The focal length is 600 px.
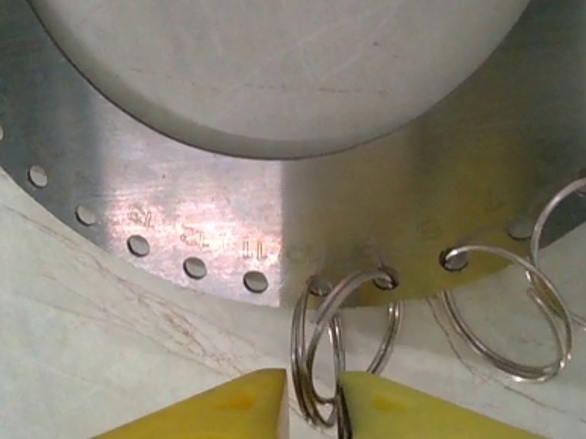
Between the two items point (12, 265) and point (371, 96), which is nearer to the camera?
point (371, 96)

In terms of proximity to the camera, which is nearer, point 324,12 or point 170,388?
point 324,12

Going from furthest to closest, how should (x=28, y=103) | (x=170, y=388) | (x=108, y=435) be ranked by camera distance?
1. (x=170, y=388)
2. (x=28, y=103)
3. (x=108, y=435)

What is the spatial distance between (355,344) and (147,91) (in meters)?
0.058

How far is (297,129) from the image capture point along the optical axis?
95 mm

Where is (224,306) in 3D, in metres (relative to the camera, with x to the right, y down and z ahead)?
(-0.013, 0.016, 0.114)

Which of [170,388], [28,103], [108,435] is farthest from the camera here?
[170,388]

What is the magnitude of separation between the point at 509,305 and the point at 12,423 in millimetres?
118

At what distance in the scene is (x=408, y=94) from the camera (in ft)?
0.289

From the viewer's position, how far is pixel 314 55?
90 mm

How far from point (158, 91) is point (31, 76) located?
0.024 m

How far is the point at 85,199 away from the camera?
10.9 centimetres

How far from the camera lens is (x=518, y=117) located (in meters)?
0.083

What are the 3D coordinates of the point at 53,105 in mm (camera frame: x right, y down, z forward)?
(-42, -20, 104)

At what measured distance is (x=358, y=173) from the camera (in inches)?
3.64

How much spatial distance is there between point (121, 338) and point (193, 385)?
17 mm

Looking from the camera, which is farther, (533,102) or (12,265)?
(12,265)

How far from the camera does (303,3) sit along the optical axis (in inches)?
3.43

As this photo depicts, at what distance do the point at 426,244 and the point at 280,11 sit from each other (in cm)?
4.2

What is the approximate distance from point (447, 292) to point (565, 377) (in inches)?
0.95

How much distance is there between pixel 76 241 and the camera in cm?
11.8

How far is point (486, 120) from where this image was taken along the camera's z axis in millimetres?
85

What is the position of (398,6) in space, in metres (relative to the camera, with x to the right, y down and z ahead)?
(0.015, -0.031, 0.083)
